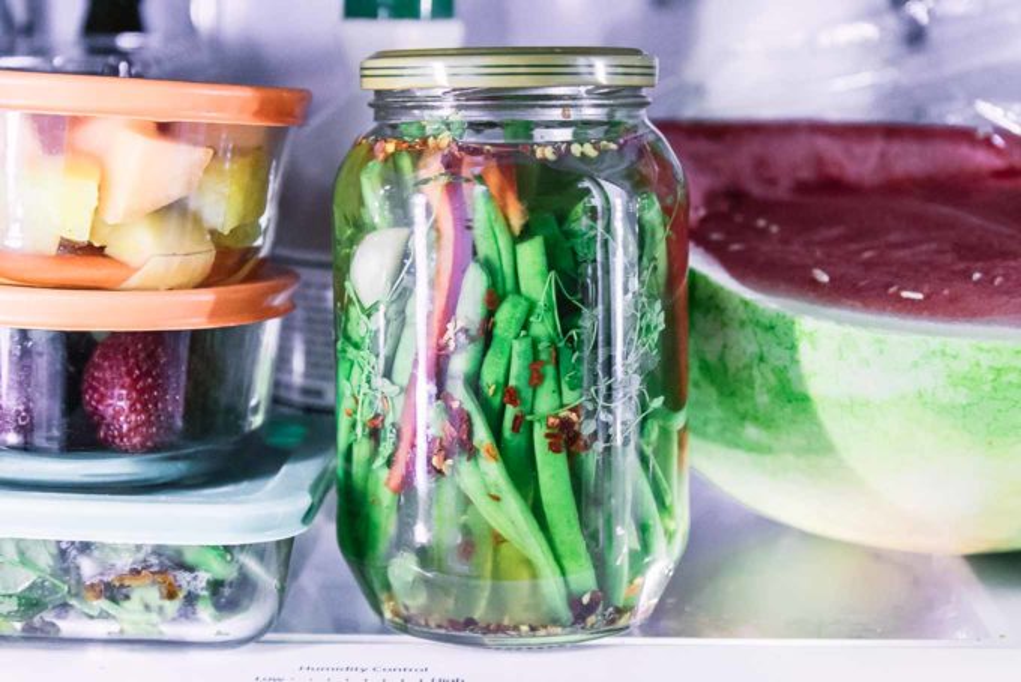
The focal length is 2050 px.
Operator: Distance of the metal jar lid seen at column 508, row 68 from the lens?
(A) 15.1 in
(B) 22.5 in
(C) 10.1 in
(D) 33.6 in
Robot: (B) 22.5 in
